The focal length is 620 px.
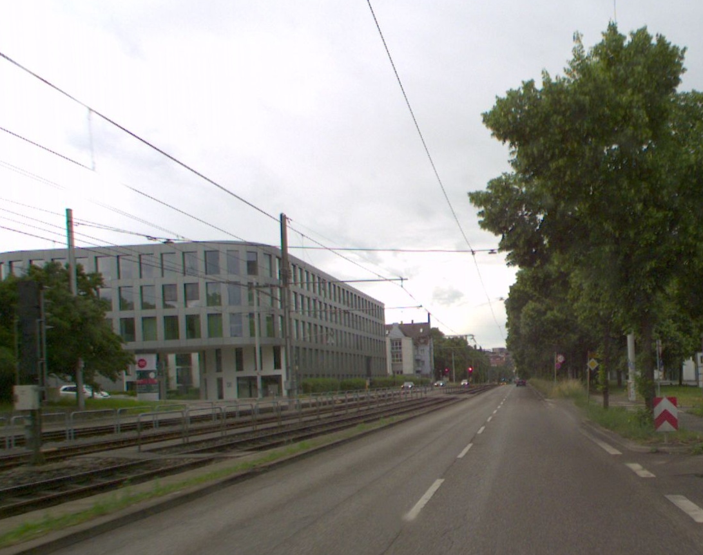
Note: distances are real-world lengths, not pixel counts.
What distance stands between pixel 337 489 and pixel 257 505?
4.25 feet

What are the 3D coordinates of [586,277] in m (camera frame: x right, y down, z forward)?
(7.53, -0.15, 19.14)

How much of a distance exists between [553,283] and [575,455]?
54.0 feet

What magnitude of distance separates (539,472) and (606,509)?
2.93 metres

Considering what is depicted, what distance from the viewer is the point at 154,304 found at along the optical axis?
7843 centimetres

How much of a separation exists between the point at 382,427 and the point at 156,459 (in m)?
7.52

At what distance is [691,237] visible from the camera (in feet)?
44.8

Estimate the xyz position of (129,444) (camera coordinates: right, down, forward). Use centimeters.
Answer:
(-578, 461, 1884)

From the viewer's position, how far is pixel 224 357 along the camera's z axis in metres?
82.5

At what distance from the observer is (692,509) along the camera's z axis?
19.8ft

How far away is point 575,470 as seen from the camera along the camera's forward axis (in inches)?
365

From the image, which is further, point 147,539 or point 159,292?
point 159,292

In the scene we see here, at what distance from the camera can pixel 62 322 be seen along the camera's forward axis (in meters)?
36.7

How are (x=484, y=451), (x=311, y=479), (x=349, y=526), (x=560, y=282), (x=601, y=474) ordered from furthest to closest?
(x=560, y=282), (x=484, y=451), (x=311, y=479), (x=601, y=474), (x=349, y=526)

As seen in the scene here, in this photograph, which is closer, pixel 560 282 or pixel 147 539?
pixel 147 539

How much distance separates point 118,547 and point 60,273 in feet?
125

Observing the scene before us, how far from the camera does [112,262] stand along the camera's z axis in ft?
265

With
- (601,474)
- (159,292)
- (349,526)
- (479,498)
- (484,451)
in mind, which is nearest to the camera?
(349,526)

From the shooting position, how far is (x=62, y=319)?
37.1 meters

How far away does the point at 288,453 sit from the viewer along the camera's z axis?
42.8 feet

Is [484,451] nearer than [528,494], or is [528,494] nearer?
[528,494]

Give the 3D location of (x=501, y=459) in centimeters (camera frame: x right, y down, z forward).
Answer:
(282, 333, 1119)

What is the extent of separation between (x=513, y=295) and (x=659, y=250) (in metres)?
37.5
